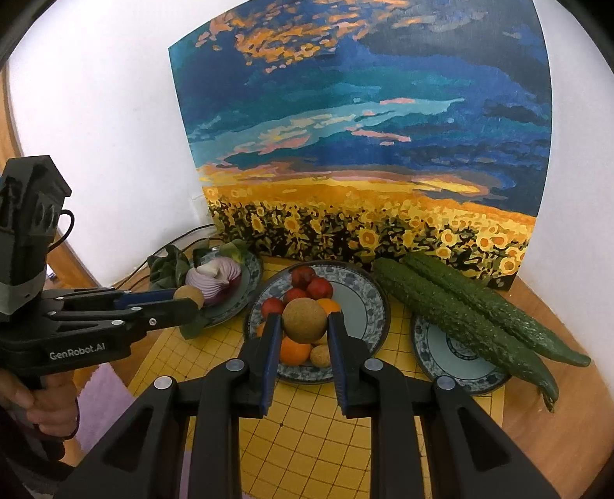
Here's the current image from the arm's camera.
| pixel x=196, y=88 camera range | 265 millimetres |
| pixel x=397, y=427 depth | 48 millimetres |
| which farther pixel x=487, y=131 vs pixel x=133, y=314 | pixel x=487, y=131 |
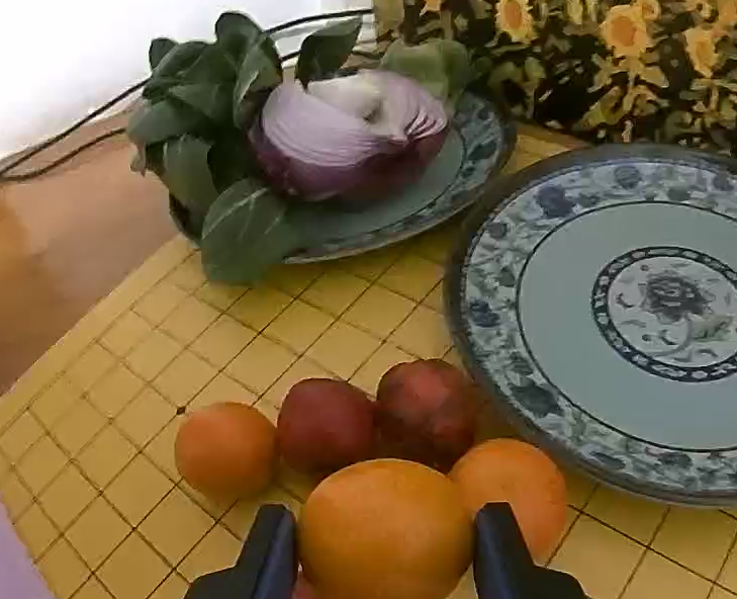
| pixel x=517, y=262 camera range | 239 millimetres |
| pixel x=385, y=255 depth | 269 millimetres |
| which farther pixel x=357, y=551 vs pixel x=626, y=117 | pixel x=626, y=117 |
